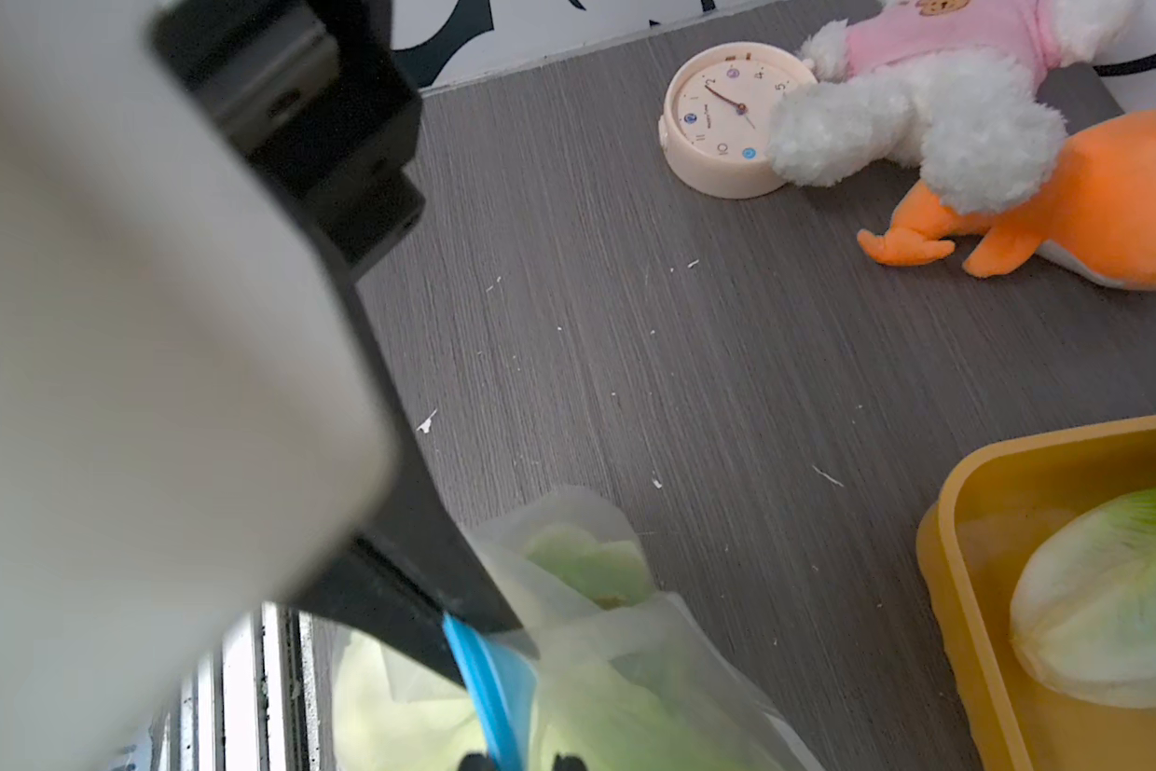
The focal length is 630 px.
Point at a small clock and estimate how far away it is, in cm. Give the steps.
Location: (735, 79)
Endpoints: (707, 194), (753, 43)
Size in pixels = sqrt((753 - 707)^2 + (194 - 43)^2) = 158 px
Real size: about 13.3 cm
Distance from the camera = focal length * real size / size in pixels = 630 * 13.3 / 158 = 53.0 cm
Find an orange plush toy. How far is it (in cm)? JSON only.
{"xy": [1151, 207], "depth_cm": 38.1}
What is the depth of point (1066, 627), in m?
0.326
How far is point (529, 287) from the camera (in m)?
0.515
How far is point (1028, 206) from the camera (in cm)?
41.8
